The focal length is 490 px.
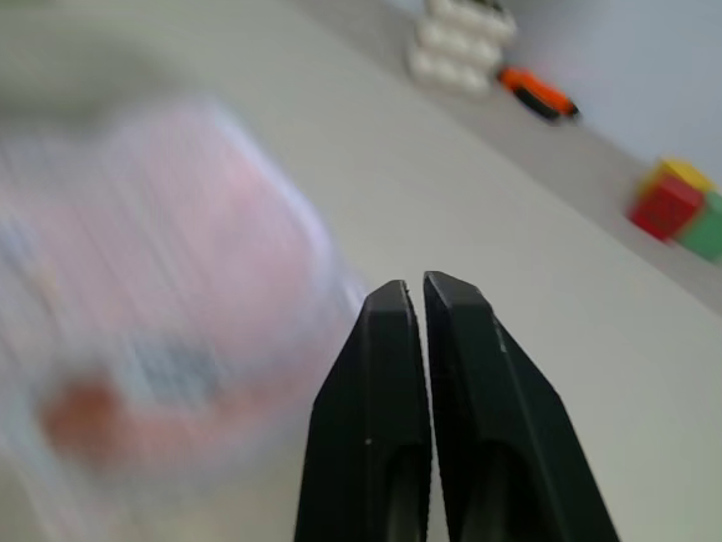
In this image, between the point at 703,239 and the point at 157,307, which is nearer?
the point at 157,307

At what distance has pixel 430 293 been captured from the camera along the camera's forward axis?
92 mm

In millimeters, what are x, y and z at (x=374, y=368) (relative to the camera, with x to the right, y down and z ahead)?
(2, 13, 68)

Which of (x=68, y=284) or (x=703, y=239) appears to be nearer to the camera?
(x=68, y=284)

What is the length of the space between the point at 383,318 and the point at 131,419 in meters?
0.12

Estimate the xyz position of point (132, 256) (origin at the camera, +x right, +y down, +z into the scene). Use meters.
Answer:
(-0.097, -0.006, 0.209)

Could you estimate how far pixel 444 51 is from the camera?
1.535 ft

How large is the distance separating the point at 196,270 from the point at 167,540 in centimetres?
10.8

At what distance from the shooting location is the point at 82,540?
133 millimetres

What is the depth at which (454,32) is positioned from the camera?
0.46 meters

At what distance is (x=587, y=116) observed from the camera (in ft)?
1.72

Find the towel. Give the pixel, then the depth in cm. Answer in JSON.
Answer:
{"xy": [138, 291], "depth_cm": 19.7}

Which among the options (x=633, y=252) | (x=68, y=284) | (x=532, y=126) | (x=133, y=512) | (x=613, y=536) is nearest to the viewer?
(x=613, y=536)

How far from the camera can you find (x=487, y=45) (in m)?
0.47

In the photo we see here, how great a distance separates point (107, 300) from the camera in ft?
0.62

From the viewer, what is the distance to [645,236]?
1.264 feet
